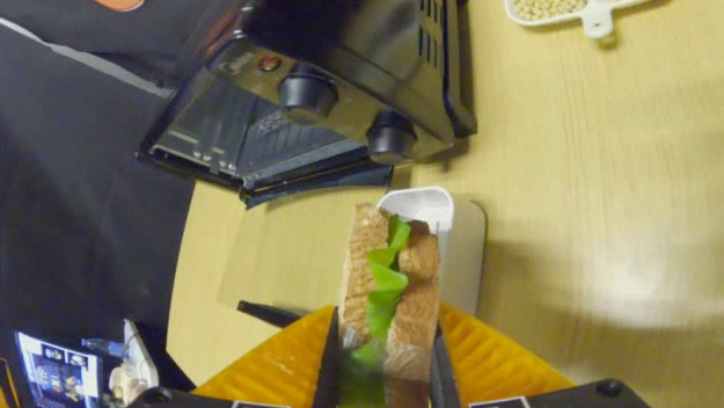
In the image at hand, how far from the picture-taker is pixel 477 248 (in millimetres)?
246

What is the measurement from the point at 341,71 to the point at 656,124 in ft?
0.644

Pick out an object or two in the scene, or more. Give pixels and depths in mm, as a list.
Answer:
- sandwich (386,297): 120 mm
- white dish (456,243): 228 mm

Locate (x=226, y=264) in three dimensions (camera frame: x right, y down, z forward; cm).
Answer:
(-23.1, 12.3, 60.5)

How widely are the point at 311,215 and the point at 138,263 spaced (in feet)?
3.630

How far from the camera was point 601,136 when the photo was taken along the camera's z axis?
0.200 meters

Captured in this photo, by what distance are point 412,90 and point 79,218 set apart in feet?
4.281

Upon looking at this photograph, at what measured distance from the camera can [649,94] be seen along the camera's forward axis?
0.176 metres

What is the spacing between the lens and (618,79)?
0.195 meters

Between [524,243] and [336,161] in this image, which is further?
[336,161]

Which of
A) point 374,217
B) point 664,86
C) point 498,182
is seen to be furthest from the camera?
point 498,182

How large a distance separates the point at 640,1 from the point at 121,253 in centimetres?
149.5

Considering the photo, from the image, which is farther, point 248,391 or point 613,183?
point 613,183

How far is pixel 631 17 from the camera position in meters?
0.185

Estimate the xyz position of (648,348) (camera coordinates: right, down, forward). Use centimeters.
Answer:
(15.3, 9.8, 14.6)

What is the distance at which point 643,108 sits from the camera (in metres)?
0.178

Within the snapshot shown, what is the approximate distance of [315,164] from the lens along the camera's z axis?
0.358m

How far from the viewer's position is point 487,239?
0.830ft
